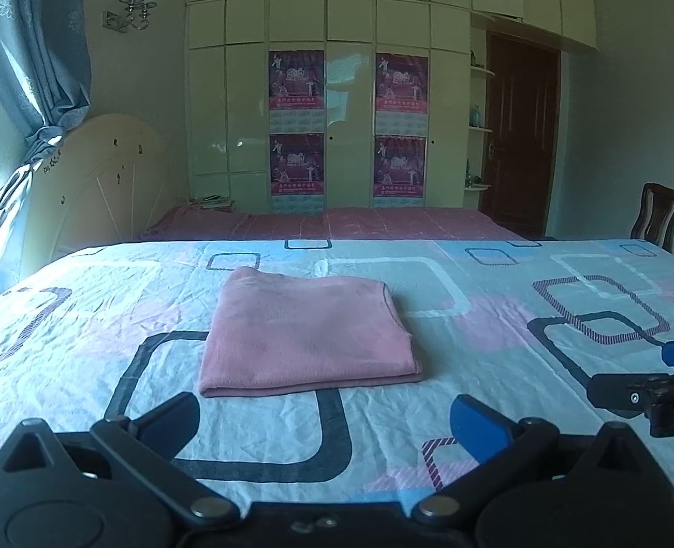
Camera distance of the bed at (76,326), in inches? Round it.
Somewhere near 19 in.

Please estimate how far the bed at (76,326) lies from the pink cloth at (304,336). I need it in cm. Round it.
They're about 36 cm apart.

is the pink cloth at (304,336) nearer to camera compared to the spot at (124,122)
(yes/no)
yes

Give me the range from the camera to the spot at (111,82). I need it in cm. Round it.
It's 138 cm away.

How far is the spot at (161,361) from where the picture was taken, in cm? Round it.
It's 43 cm away.

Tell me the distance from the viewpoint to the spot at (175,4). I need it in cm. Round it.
Depth: 197 cm.

